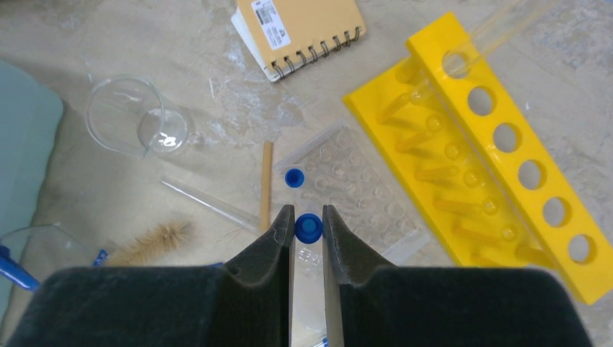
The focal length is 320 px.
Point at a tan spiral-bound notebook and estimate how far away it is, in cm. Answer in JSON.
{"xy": [292, 30], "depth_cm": 29.4}
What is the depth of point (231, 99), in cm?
30.2
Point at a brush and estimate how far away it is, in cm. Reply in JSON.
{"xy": [163, 238], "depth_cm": 27.4}
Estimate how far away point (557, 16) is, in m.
0.326
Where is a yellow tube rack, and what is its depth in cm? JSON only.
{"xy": [469, 166], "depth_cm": 29.8}
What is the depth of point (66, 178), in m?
0.290
